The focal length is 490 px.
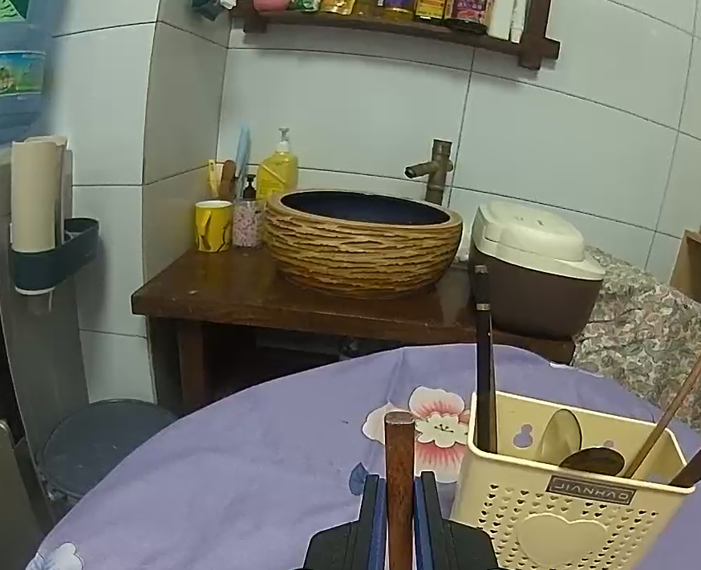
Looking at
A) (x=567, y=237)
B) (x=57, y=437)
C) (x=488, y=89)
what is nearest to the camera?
(x=567, y=237)

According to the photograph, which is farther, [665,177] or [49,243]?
[665,177]

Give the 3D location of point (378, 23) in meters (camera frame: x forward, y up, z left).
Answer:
(0.993, 0.588, -0.048)

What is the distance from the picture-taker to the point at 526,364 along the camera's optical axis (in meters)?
0.653

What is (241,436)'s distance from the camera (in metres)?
0.462

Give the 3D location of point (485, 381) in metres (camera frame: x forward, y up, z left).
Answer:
(0.289, -0.058, -0.082)

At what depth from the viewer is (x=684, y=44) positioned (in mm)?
993

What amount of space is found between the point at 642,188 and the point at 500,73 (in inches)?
19.11

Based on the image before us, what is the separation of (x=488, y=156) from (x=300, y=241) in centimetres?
58.2

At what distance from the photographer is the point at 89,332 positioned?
2.998 feet

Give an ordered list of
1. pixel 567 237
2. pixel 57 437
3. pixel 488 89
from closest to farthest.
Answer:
pixel 567 237 < pixel 57 437 < pixel 488 89

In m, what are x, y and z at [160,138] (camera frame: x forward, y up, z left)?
(0.854, 0.283, 0.359)

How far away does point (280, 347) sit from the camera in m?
1.174

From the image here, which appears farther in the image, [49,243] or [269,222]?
[269,222]

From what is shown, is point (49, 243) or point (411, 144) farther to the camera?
point (411, 144)

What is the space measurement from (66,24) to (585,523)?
41.18 inches

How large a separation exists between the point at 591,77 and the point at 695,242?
21.59 inches

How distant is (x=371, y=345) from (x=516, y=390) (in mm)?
371

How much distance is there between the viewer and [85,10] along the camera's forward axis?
71.0 cm

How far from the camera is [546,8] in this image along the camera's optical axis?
0.990 m

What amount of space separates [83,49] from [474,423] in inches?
35.46

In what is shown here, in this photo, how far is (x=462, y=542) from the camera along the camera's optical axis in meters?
0.084

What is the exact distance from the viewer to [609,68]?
41.25 inches
